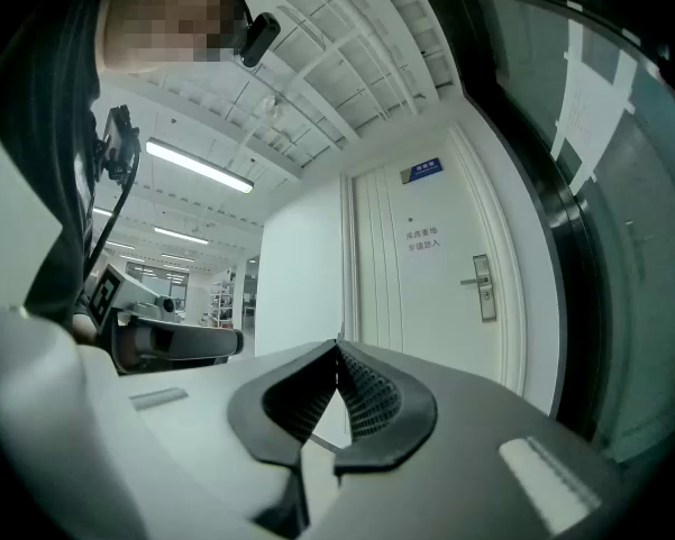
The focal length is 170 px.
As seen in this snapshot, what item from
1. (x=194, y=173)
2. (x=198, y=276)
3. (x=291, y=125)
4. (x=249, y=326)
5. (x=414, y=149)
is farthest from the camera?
(x=198, y=276)

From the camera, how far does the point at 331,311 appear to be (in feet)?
4.092

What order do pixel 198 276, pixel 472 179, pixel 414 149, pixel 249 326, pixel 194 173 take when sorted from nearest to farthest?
pixel 472 179
pixel 414 149
pixel 194 173
pixel 249 326
pixel 198 276

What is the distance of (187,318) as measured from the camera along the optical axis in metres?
3.475

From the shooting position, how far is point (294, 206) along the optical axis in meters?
1.856

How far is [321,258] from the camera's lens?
140.6 cm

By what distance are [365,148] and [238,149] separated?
1.260 m

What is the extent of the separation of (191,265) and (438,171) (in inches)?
218.98

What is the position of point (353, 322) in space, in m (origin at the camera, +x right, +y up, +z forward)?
(0.106, -0.359, 1.121)

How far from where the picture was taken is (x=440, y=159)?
917mm

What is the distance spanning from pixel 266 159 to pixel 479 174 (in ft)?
6.507

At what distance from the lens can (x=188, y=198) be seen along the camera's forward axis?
221.6 centimetres

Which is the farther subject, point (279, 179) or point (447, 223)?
point (279, 179)

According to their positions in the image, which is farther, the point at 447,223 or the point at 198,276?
the point at 198,276

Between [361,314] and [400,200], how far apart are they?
33.04 inches

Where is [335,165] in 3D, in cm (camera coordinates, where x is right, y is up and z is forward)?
(-2.4, 106.0, 154.3)

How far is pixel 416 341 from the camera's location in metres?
0.874

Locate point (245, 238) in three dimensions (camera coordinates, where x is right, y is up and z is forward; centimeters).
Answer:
(-221.9, 74.3, 374.5)

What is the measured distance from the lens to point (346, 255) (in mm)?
1234

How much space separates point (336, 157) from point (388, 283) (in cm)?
139.5

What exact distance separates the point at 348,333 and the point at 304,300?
52.0 centimetres

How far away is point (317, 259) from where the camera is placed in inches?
56.84

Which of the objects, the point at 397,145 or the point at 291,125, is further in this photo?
the point at 291,125
